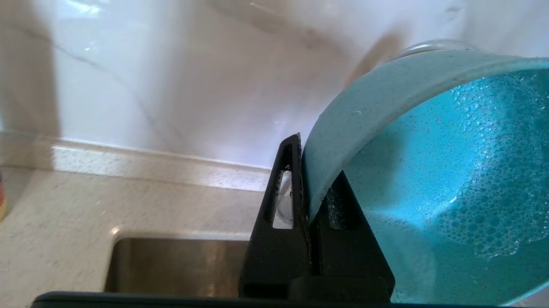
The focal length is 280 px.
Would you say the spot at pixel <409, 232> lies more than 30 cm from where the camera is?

No

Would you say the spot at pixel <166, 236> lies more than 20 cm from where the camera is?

Yes

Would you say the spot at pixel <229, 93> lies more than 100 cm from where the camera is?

No

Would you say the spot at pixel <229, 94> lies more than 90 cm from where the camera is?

No

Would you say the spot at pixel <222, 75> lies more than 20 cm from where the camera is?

Yes

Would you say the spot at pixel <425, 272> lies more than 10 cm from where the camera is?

Yes

